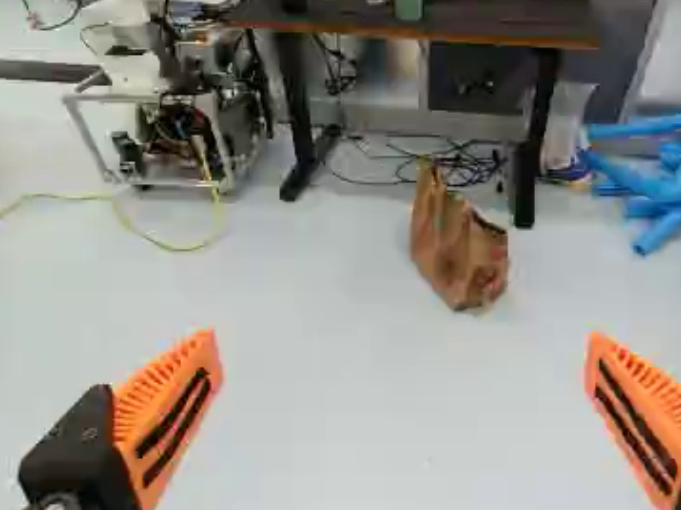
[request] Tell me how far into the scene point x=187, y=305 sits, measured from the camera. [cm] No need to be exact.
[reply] 142 cm
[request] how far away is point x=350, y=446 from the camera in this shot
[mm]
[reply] 1039 mm
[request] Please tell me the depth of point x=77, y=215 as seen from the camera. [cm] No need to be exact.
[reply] 182 cm
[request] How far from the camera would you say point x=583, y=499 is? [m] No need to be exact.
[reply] 0.89 m
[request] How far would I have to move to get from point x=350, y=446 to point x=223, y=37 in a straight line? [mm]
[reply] 1407 mm
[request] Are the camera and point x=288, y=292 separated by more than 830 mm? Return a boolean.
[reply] true
